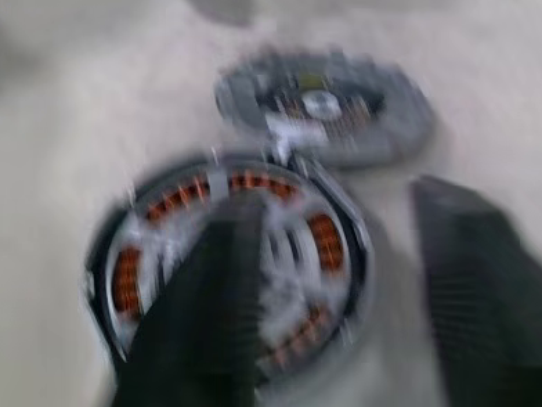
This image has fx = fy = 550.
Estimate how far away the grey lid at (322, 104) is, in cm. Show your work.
True size ≈ 10.0 cm
Edge pixels: (221, 78), (429, 133)
Size in the image = √((429 - 221)² + (133 - 78)²) = 215 px
Depth = focal length · true size / size in the image = 550 · 10.0 / 215 = 25.6 cm
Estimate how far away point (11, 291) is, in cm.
20.8
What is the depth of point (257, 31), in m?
0.301
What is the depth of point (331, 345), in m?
0.162
